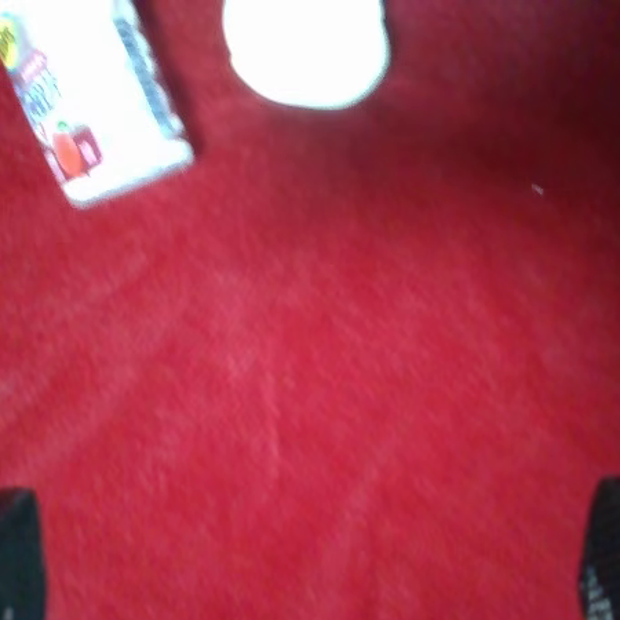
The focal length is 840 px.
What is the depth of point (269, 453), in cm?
29.2
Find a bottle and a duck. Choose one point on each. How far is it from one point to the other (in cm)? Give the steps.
Bottle: pixel (93, 97), depth ≈ 23.2 cm
Duck: pixel (306, 50), depth ≈ 23.8 cm
Gap in the image plane ≈ 6.1 cm
Depth gap = 23.8 - 23.2 = 0.6 cm
Straight-line distance = √(gap in the image plane² + depth gap²) = √(6.1² + 0.6²) = 6.1 cm
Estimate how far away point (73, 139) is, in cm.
23.4
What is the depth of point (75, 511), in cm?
29.2
